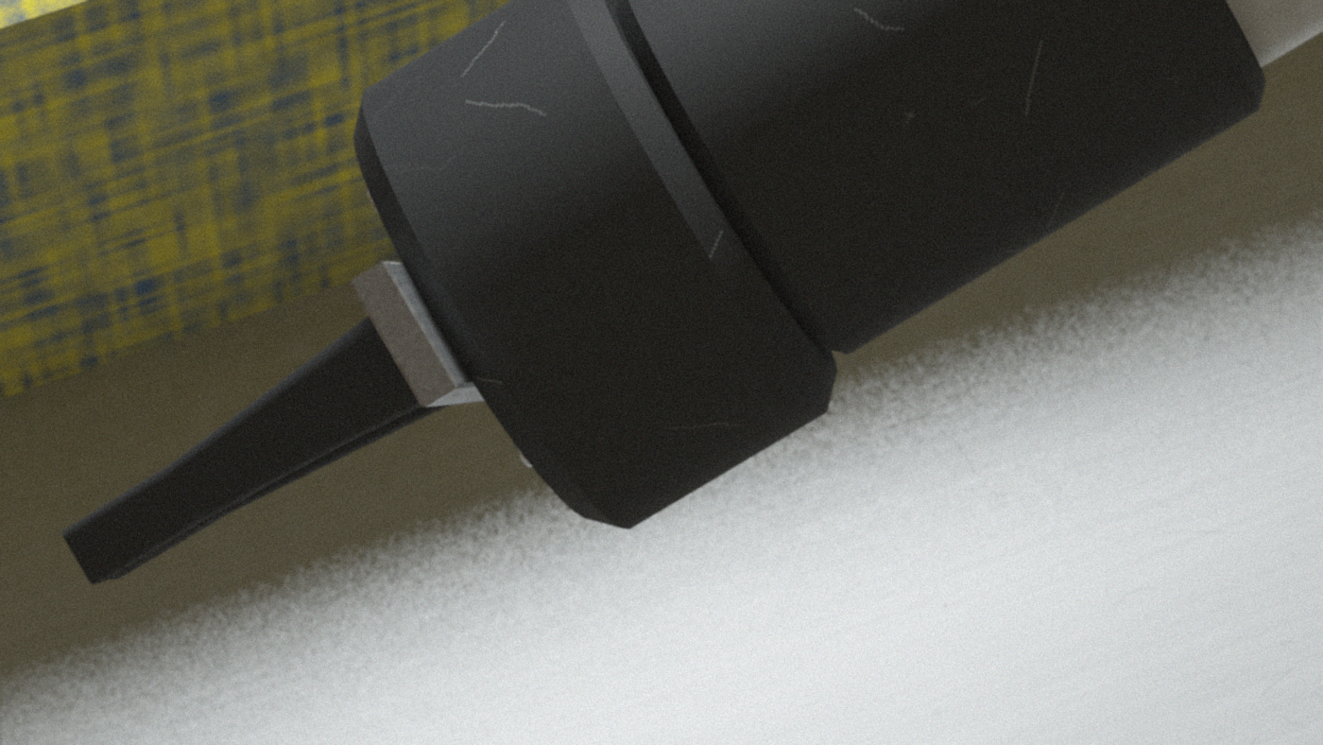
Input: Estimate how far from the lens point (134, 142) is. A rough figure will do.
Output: About 93 centimetres
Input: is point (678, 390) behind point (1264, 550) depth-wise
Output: No
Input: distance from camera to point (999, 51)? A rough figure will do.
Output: About 58 centimetres
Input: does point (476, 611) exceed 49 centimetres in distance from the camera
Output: Yes
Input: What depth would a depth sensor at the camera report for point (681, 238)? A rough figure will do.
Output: About 58 centimetres
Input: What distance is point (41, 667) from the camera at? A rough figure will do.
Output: About 97 centimetres
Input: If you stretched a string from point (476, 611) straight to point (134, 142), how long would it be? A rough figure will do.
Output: About 14 centimetres
